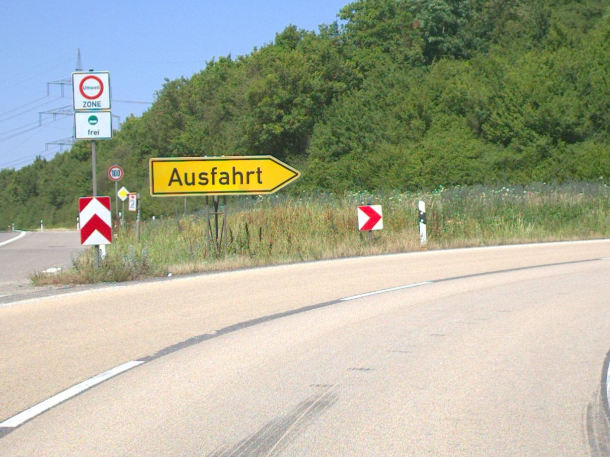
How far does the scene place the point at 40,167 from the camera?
27151 millimetres

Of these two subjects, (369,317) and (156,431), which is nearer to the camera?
(156,431)

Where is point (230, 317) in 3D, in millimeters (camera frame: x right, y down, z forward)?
(-810, 960, 18641)

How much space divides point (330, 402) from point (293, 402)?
0.26 metres

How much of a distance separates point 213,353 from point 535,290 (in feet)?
30.1

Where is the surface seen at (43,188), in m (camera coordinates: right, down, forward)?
(-4.16, -0.63, 27.40)

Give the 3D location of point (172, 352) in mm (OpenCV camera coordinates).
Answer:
(-1161, 1079, 15068)

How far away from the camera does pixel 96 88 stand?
89.2 feet

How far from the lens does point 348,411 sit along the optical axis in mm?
11471

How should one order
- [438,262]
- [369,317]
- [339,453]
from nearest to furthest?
[339,453] < [369,317] < [438,262]

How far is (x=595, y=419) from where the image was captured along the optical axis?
11308 mm

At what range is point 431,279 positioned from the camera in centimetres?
2500

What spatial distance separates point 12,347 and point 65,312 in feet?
13.0

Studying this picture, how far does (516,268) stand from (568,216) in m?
17.7

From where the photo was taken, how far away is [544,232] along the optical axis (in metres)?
39.1

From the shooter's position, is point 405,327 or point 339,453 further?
point 405,327

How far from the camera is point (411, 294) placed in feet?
71.9

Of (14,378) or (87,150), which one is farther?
(87,150)

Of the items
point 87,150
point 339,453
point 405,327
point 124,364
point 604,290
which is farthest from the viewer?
point 87,150

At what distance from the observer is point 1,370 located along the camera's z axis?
13.7 m

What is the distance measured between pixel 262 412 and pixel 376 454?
183 centimetres

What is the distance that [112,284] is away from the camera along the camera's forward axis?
23823 millimetres

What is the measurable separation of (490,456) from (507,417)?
5.30 feet
